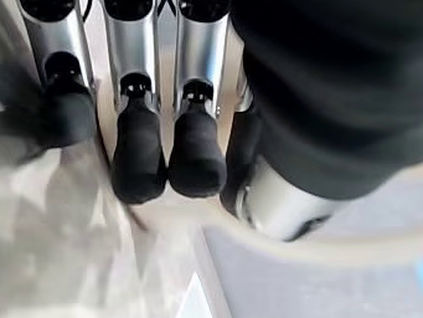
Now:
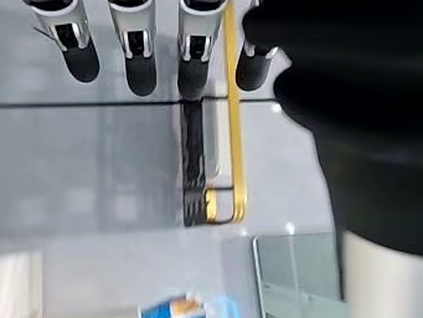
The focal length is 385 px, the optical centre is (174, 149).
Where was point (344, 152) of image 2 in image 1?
on the gripper
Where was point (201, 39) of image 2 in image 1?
on the gripper
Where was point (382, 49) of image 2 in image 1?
on the gripper
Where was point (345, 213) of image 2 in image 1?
on the gripper
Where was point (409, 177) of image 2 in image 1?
on the gripper
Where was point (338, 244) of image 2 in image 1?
on the gripper
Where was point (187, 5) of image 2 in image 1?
on the gripper
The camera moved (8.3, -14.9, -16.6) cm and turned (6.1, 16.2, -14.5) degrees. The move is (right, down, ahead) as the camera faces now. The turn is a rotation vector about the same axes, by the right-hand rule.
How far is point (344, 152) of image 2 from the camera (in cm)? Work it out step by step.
Match in image 1: it moves with the camera, so can't triangulate
Depth ≈ 7.3 cm
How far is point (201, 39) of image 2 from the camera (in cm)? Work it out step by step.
Match in image 1: it moves with the camera, so can't triangulate
Depth ≈ 13.7 cm
